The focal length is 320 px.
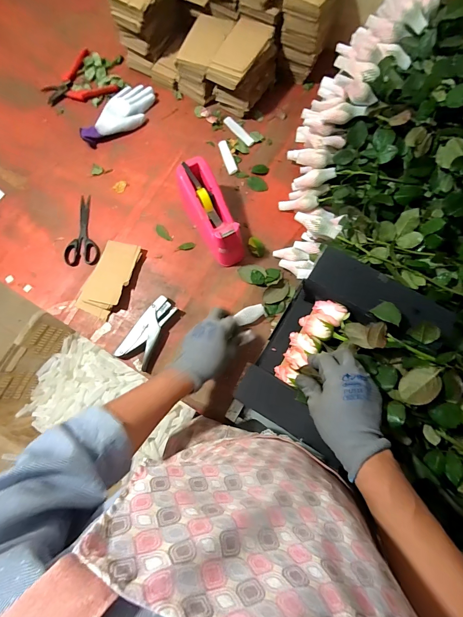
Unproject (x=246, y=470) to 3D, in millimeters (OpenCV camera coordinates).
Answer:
(15, 157, 308)

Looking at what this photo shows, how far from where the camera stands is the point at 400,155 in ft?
1.946

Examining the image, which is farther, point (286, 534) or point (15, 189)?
point (15, 189)

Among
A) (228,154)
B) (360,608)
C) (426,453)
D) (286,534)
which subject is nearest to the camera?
(360,608)

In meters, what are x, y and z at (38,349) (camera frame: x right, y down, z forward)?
(-0.759, 0.161, 1.257)

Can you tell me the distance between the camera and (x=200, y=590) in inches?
7.08

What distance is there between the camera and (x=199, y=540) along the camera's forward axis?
0.675 feet

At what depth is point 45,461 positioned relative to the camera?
13.17 inches

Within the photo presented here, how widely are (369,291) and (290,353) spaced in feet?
0.514

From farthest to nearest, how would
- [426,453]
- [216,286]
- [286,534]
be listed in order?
[216,286] → [426,453] → [286,534]

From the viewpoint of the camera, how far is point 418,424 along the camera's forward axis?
449 mm

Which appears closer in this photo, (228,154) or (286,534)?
(286,534)

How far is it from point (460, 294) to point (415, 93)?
13.91 inches

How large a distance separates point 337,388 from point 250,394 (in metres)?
0.148

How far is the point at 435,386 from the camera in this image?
0.417 m

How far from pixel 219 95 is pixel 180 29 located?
0.211 meters

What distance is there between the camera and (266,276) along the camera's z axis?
67.5 cm

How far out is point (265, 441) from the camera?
0.439 m

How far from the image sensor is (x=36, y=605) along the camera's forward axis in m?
0.154

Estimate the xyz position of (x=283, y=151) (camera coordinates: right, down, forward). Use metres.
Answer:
(0.123, -0.372, 0.756)

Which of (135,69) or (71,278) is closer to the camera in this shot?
(71,278)

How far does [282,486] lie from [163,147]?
0.757 m

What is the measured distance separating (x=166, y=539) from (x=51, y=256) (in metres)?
0.670
